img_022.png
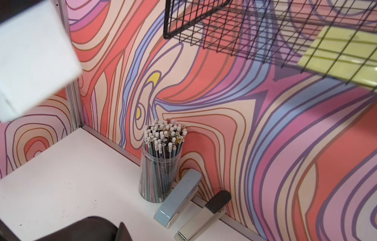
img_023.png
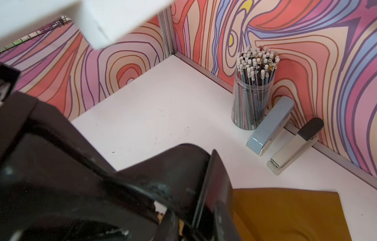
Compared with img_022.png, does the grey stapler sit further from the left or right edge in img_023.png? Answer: left
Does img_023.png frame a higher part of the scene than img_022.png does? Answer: no
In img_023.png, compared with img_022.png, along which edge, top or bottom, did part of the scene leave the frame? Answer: top
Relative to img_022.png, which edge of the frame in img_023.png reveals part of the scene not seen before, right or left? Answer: left
